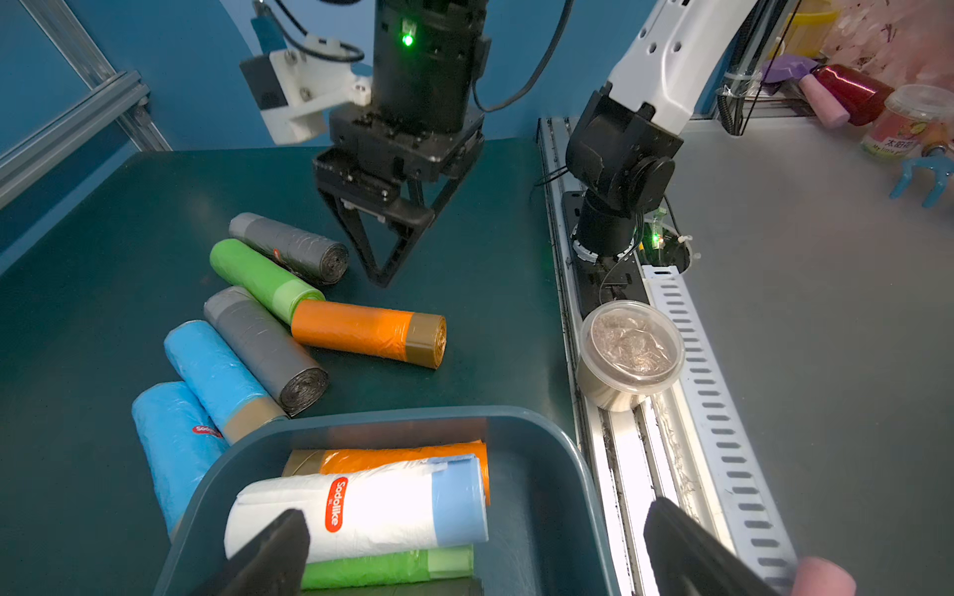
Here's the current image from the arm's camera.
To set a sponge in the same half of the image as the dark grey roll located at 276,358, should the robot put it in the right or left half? Left.
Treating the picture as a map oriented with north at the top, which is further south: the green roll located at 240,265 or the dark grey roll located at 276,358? The dark grey roll.
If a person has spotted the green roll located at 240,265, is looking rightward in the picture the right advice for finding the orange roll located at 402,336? Yes.
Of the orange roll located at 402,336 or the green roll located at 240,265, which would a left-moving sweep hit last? The green roll.
